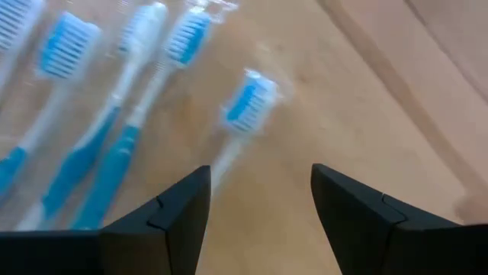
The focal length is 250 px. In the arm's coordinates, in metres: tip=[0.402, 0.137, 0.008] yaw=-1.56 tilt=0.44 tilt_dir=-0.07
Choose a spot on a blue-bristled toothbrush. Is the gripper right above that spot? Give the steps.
Blue-bristled toothbrush: at (20, 11)
Spot straight below the gripper: (262, 174)
Error right in the picture ≈ -0.112 m
Error up in the picture ≈ 0.074 m
Picture right, in the arm's axes = (cos(yaw), sin(yaw)) = (cos(-1.56), sin(-1.56)) = (0.011, -1.000)
Picture up, in the arm's axes = (-sin(yaw), cos(yaw)) = (1.000, 0.011)
Move = error right × picture right + error up × picture up = -0.112 × (0.011, -1.000) + 0.074 × (1.000, 0.011) = (0.073, 0.113) m
Goal = tip + move = (0.402, 0.137) + (0.073, 0.113) = (0.475, 0.250) m
Length of the move = √(0.073² + 0.113²) = 0.135 m
Lined up (within 0.02 m)? 0.135 ≥ 0.02, so no
